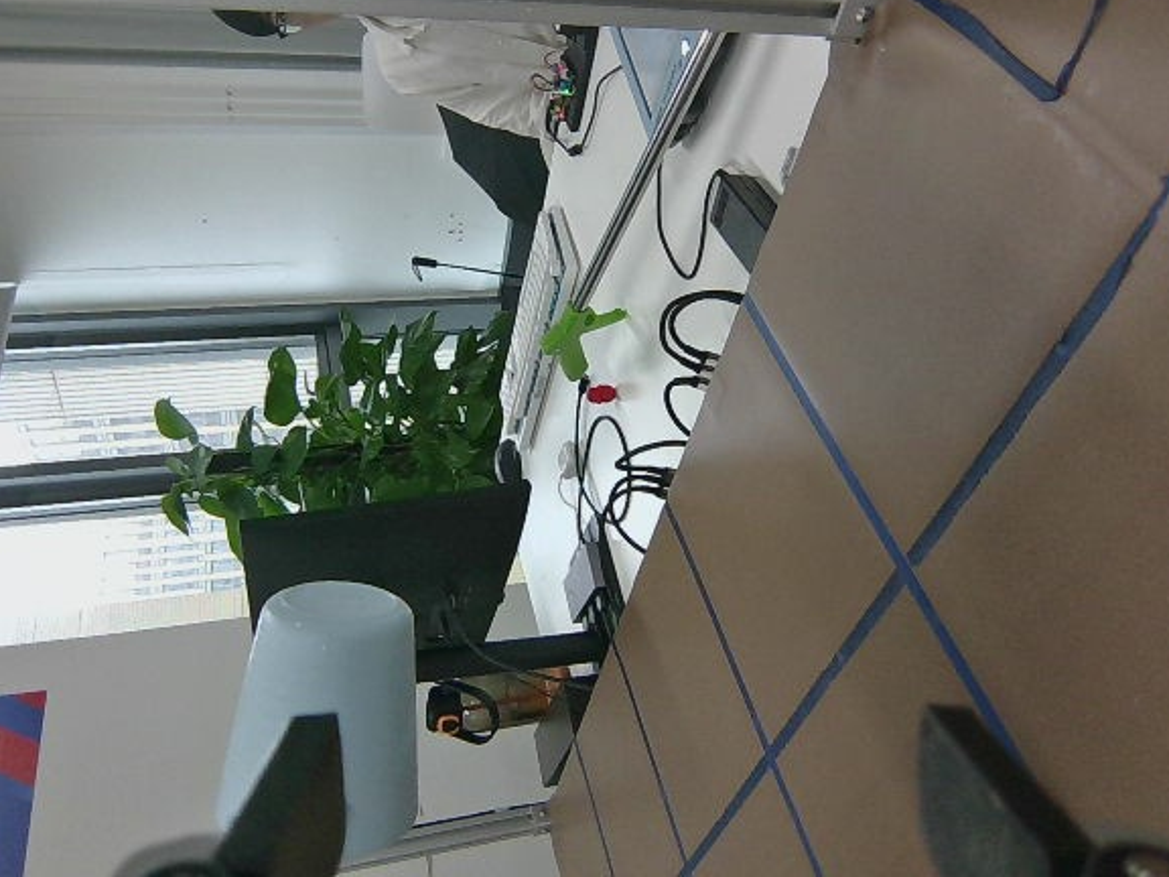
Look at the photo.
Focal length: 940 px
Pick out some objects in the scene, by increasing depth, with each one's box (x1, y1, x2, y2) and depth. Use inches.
black power adapter: [708, 171, 777, 272], 30.5 in
green plastic object: [542, 307, 627, 382], 42.0 in
black monitor: [242, 481, 530, 650], 44.2 in
white keyboard: [501, 207, 580, 449], 50.9 in

